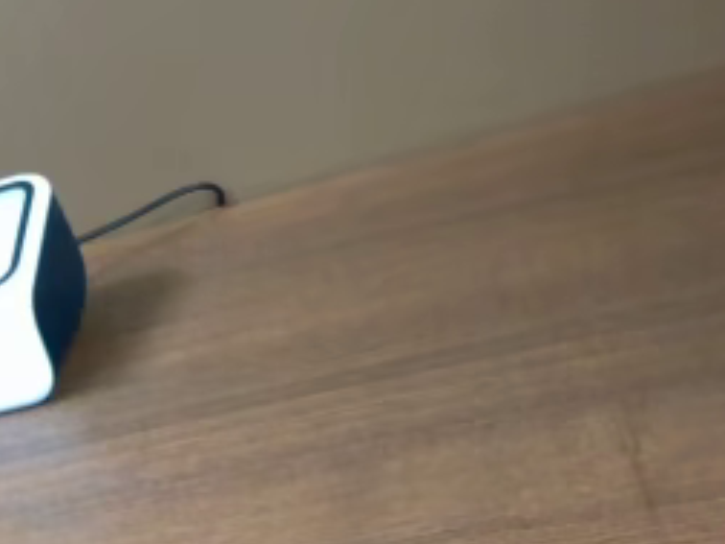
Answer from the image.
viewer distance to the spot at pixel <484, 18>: 23.2 inches
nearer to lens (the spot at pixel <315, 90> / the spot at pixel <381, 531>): The spot at pixel <381, 531>
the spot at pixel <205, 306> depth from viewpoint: 21.1 inches
